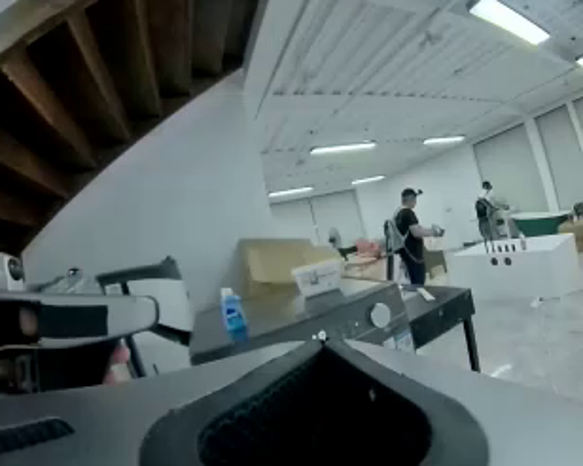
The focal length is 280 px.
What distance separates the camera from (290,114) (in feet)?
11.484

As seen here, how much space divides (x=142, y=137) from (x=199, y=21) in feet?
2.887

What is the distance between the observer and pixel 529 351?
69.21 inches

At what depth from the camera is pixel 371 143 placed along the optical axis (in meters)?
4.479

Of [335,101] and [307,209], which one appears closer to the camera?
[335,101]

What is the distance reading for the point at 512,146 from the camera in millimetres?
4207

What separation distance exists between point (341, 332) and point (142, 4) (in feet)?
4.890

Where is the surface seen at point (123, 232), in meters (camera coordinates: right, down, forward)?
(-1.130, 0.011, 1.810)

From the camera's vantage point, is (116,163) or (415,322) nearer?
(415,322)

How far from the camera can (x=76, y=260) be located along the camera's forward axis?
1.681 metres

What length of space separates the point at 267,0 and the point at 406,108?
306.0 cm

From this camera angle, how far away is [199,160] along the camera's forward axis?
203.4 centimetres

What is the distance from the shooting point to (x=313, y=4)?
1.375 metres

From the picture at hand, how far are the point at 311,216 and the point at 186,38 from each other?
4.768 meters

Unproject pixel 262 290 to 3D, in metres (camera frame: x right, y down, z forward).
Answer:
(-0.149, 0.293, 1.444)

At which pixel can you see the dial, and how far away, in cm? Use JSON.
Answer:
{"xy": [381, 315], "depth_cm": 74.2}

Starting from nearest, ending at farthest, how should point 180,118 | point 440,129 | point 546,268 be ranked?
point 180,118
point 546,268
point 440,129

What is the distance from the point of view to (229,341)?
2.248ft
